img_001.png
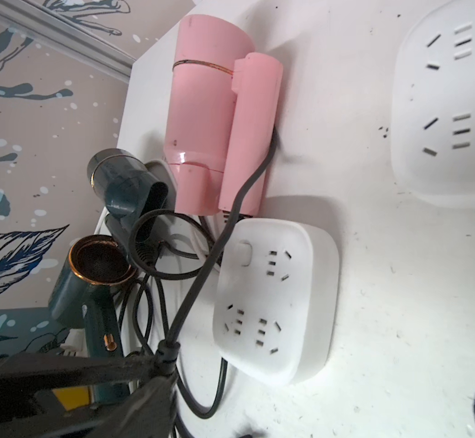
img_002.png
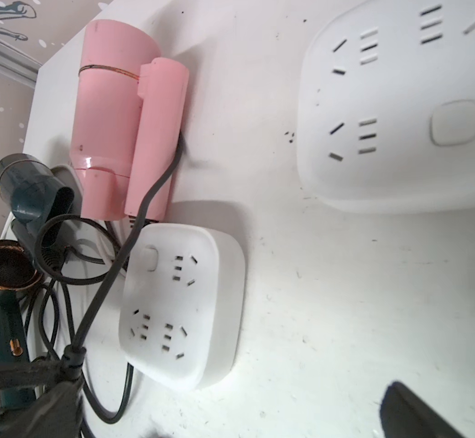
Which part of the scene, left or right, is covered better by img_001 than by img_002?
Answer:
left
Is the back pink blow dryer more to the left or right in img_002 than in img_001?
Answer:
left
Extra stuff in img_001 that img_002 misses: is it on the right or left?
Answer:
left
